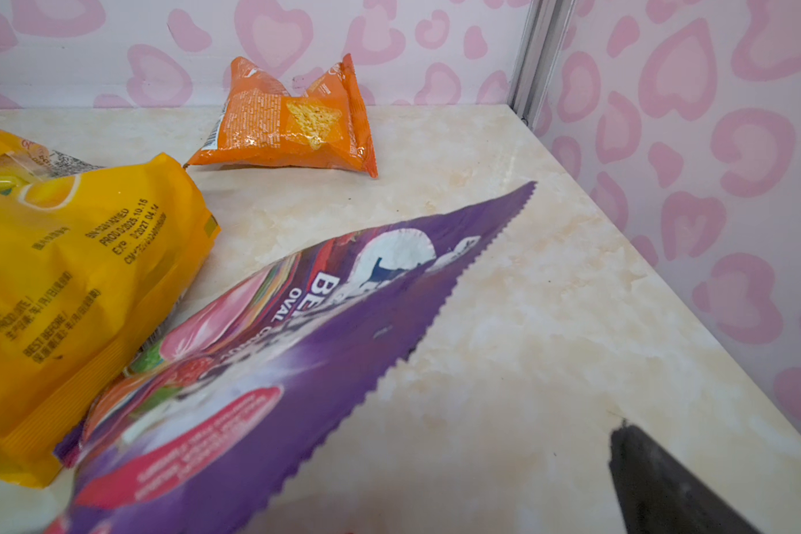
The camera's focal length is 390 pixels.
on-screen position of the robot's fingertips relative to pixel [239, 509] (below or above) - above
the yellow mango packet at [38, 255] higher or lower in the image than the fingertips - higher
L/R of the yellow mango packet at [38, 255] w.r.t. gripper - left
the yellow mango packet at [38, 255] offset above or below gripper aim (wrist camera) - up: 1.5 centimeters
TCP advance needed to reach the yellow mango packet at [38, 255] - 6.5 centimeters
